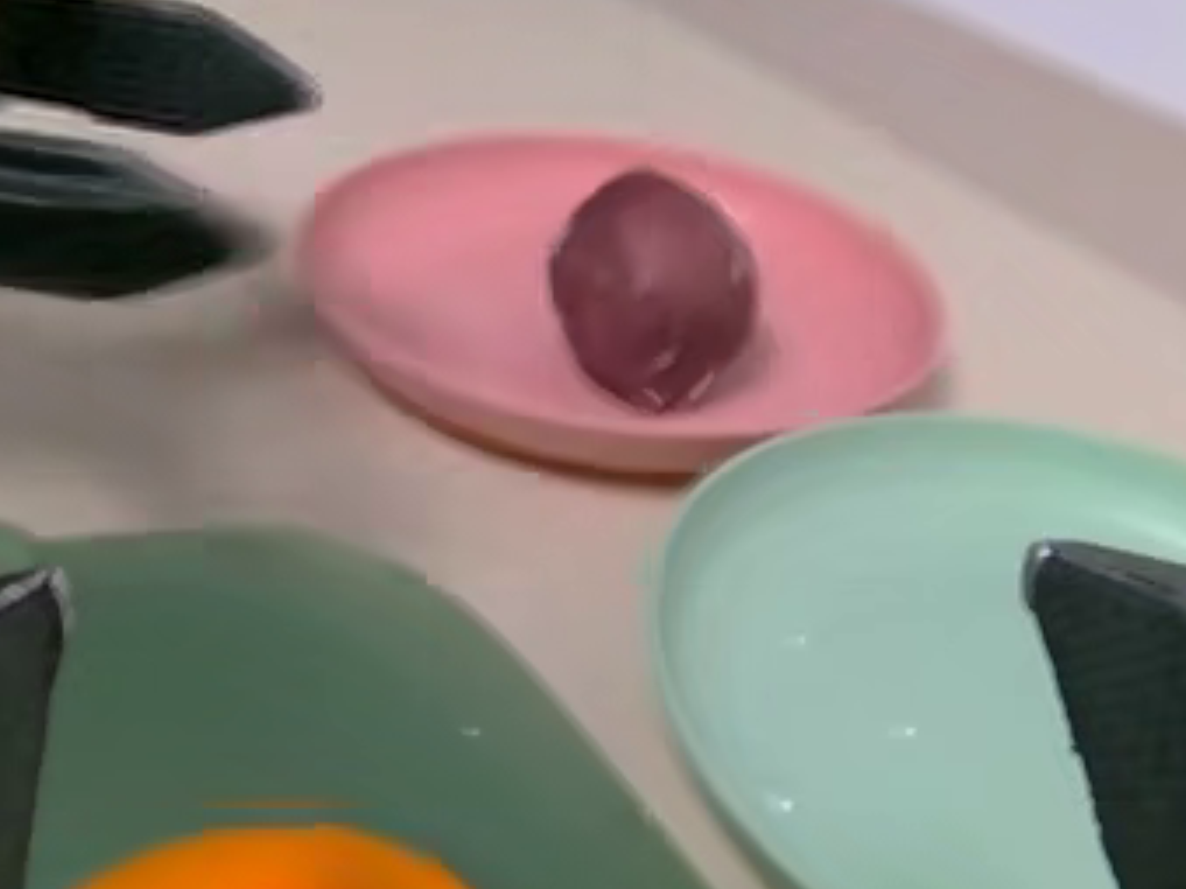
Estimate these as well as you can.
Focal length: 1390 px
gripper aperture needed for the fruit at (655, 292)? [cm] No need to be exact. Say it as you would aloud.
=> Six centimetres.
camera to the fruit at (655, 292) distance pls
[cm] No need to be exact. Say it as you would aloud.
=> Thirty-seven centimetres.
